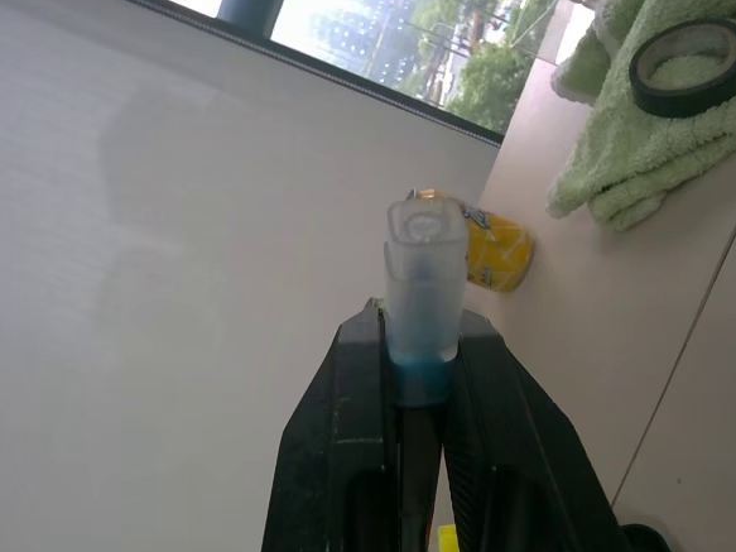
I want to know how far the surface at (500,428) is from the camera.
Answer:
6.5 centimetres
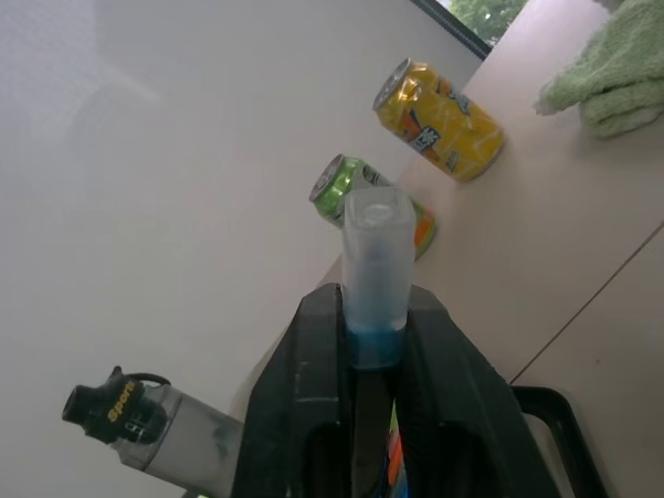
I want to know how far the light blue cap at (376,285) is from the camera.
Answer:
7.1 centimetres
